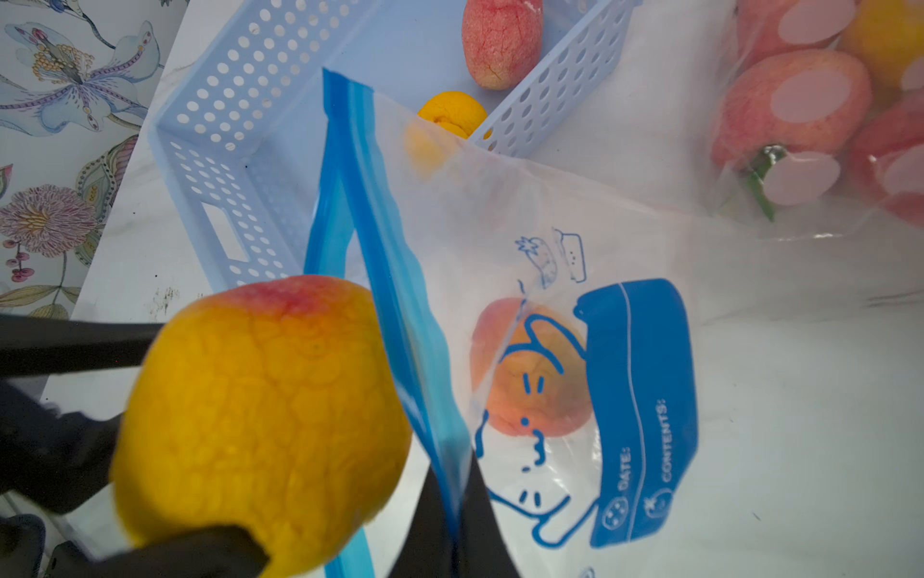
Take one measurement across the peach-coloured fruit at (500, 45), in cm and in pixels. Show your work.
Real span ≈ 5.6 cm
Edges: (463, 45), (541, 45)
Span in pixels = 541 − 463 = 78 px
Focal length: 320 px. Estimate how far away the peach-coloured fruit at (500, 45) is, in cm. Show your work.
Depth = focal length × real span ÷ span in pixels = 320 × 5.6 ÷ 78 = 23.0 cm
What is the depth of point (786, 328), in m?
0.186
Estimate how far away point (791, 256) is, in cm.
19.1
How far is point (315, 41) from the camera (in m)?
0.314
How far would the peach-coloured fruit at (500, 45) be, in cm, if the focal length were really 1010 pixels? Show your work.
Depth = focal length × real span ÷ span in pixels = 1010 × 5.6 ÷ 78 = 72.5 cm
